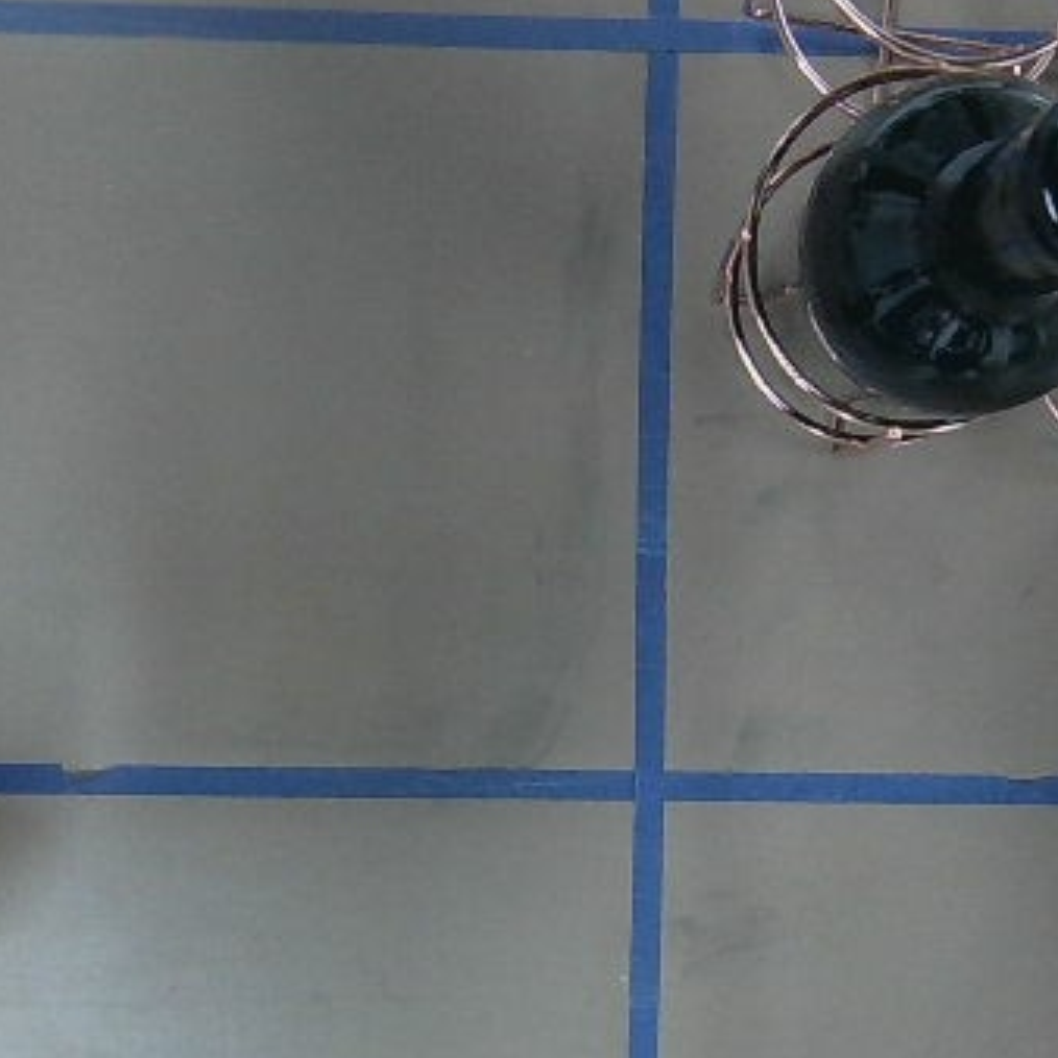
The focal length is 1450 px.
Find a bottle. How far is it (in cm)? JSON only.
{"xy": [978, 230], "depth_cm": 25.6}
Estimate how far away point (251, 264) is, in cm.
45.5
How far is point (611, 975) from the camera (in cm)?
48.1
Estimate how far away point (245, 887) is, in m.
0.47
